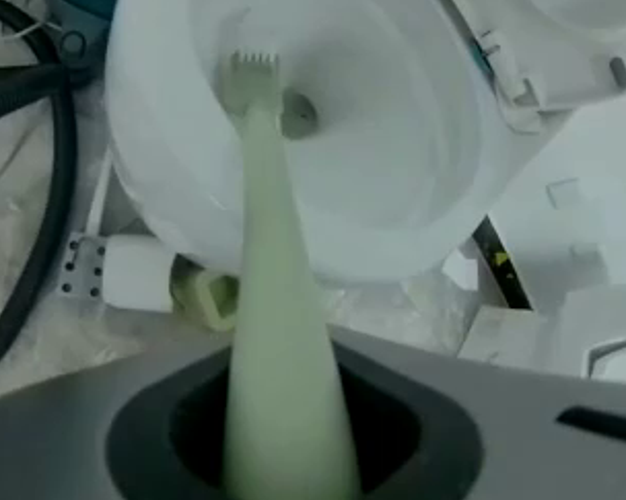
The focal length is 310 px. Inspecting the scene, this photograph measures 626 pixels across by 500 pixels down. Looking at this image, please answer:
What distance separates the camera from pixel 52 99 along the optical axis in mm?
356

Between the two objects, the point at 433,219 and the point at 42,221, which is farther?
the point at 42,221

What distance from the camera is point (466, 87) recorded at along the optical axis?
339 millimetres

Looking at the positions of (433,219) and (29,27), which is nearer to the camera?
(433,219)

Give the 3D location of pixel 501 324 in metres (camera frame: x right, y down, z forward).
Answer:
(0.615, 0.263, 0.978)

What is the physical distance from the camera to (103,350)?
0.431 m

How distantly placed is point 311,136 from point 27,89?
1.299 feet

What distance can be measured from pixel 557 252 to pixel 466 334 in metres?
0.404

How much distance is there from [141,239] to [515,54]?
56.3 cm

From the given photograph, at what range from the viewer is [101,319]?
42.9 centimetres

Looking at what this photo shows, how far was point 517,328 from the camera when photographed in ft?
3.058

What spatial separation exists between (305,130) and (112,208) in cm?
34.0

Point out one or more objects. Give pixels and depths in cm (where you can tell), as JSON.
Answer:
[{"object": "bowl", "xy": [157, 134], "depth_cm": 13.1}, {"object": "brush", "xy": [272, 270]}]

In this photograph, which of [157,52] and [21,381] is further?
[21,381]

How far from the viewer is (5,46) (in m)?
0.303

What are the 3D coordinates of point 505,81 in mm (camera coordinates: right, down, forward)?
(258, -205, 335)

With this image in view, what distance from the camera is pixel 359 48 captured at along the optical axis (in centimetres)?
37.9

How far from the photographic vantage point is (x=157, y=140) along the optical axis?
134 millimetres
